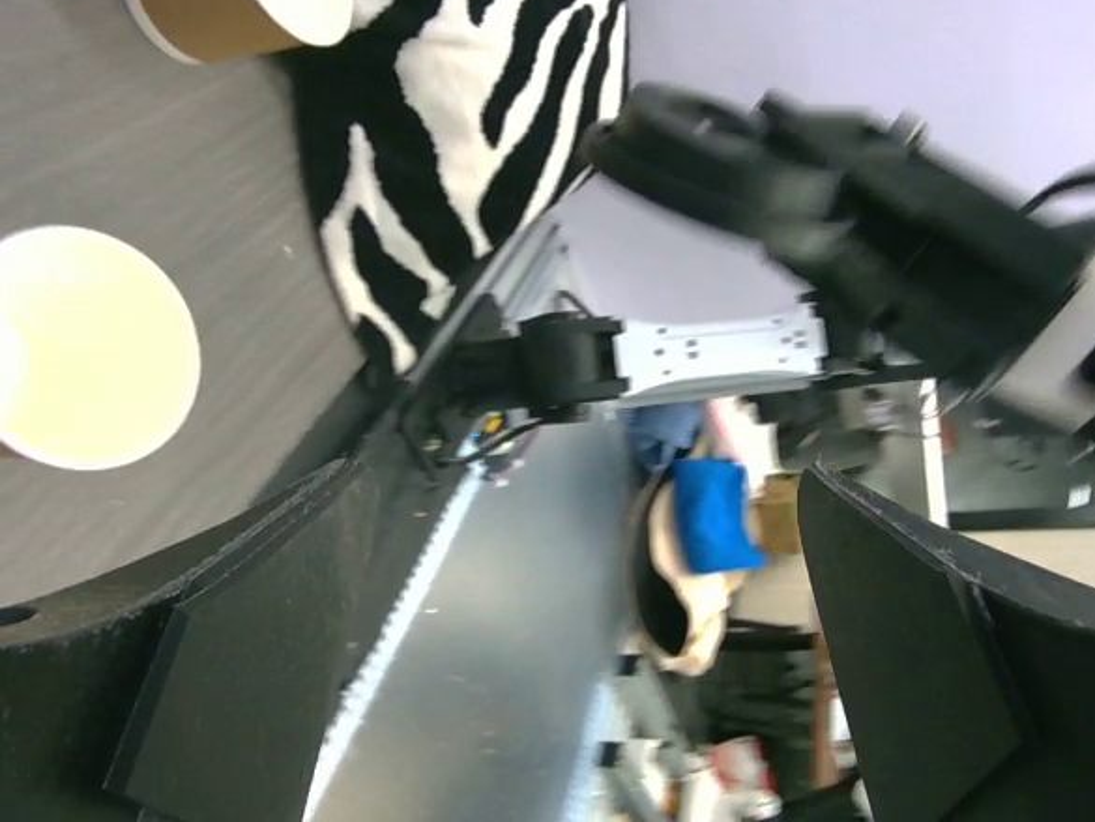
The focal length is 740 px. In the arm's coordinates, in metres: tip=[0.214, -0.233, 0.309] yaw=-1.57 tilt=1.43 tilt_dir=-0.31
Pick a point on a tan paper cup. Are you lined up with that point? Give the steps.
Tan paper cup: pixel (98, 330)
Spot straight below the gripper: left of the image
Offset right in the image ≈ 0.016 m
Offset up in the image ≈ 0.074 m
Image right, in the arm's axes = (cos(yaw), sin(yaw)) = (cos(-1.57), sin(-1.57)) = (0.001, -1.000)
Image up, in the arm's axes = (-sin(yaw), cos(yaw)) = (1.000, 0.001)
Move = offset right * image right + offset up * image up = 0.016 * (0.001, -1.000) + 0.074 * (1.000, 0.001) = (0.074, -0.016) m
Goal = tip + move = (0.214, -0.233) + (0.074, -0.016) = (0.288, -0.249) m
Distance to move = sqrt(0.074^2 + (-0.016)^2) = 0.076 m
Lined up (within 0.02 m)? 0.076 >= 0.02, so no
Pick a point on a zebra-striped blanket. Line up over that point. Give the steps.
Zebra-striped blanket: pixel (442, 118)
Spot straight below the gripper: left of the image
Offset right in the image ≈ 0.198 m
Offset up in the image ≈ 0.307 m
Image right, in the arm's axes = (cos(yaw), sin(yaw)) = (cos(-1.57), sin(-1.57)) = (0.001, -1.000)
Image up, in the arm's axes = (-sin(yaw), cos(yaw)) = (1.000, 0.001)
Move = offset right * image right + offset up * image up = 0.198 * (0.001, -1.000) + 0.307 * (1.000, 0.001) = (0.307, -0.198) m
Goal = tip + move = (0.214, -0.233) + (0.307, -0.198) = (0.521, -0.431) m
Distance to move = sqrt(0.307^2 + (-0.198)^2) = 0.365 m
Lined up before the move (within 0.02 m)? 0.365 >= 0.02, so no
